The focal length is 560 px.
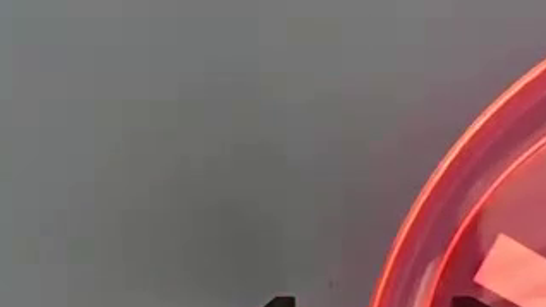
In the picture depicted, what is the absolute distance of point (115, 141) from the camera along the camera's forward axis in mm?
110

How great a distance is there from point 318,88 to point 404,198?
0.097ft

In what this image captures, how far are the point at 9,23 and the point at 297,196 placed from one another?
0.202 feet

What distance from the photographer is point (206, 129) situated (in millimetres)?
112

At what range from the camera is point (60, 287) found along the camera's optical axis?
0.363 ft

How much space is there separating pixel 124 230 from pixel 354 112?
5.2 centimetres

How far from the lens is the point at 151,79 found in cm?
11.0

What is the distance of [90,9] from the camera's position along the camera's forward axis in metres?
0.108

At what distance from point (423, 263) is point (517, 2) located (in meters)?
0.058

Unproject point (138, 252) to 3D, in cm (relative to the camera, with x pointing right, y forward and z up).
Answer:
(-2.7, 11.2, -2.0)

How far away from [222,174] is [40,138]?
3.4cm

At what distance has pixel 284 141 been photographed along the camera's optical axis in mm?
114

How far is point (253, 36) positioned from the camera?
0.111 metres

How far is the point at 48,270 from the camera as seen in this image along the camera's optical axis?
11.0 centimetres

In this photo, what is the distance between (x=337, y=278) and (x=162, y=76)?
54mm

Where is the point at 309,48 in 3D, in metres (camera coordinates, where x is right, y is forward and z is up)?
(0.008, 0.113, 0.020)

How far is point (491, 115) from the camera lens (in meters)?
0.115

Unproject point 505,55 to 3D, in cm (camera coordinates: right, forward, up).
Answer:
(4.9, 11.7, 2.1)
